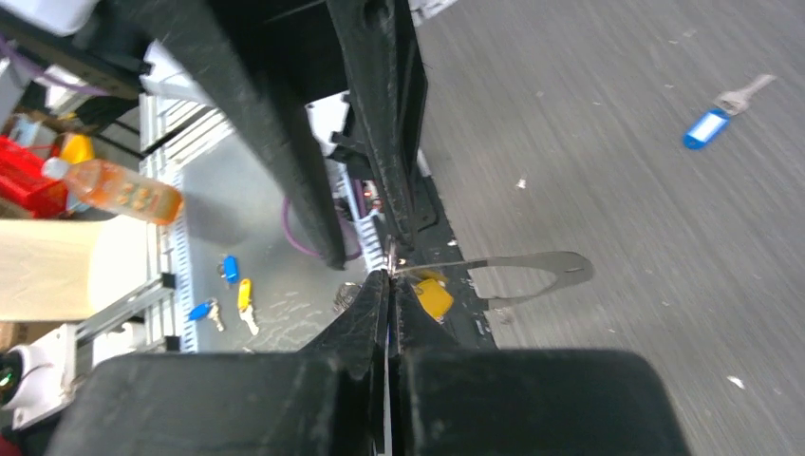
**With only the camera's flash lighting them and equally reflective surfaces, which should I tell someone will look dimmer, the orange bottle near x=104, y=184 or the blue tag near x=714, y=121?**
The orange bottle

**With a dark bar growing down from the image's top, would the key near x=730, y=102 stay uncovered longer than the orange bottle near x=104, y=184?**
No

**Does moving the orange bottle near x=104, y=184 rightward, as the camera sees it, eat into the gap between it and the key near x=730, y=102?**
Yes

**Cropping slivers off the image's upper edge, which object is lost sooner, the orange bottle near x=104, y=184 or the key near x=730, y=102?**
The key

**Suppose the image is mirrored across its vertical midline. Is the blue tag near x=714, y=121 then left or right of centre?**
Left

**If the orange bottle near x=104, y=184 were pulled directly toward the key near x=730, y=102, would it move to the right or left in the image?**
Right

